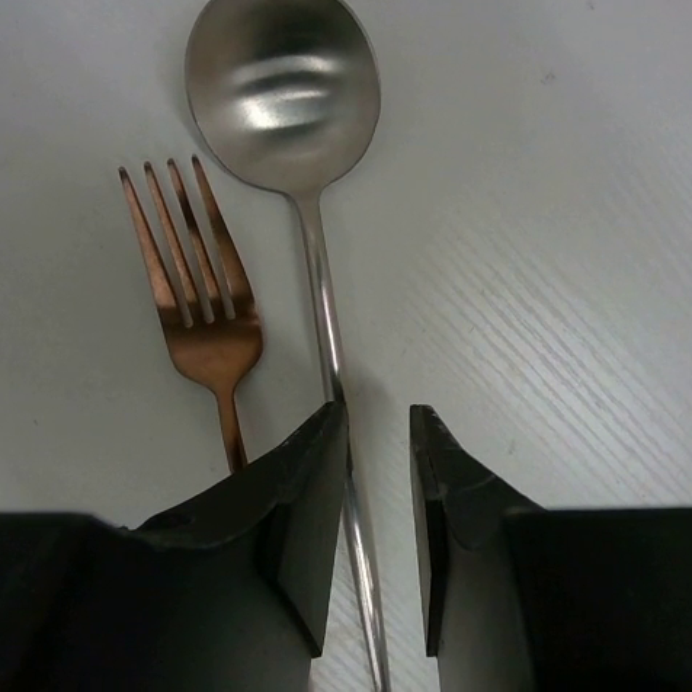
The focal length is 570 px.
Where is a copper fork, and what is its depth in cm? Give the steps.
Location: (211, 335)
Edges: (162, 324), (253, 298)
Span in the image = √((253 − 162)² + (324 − 298)²) = 95 px
Physical span ≈ 2.5 cm
Depth = focal length × physical span / span in the image = 570 × 2.5 / 95 = 15.0 cm
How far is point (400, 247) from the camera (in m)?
0.164
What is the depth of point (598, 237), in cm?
17.1
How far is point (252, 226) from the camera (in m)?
0.157
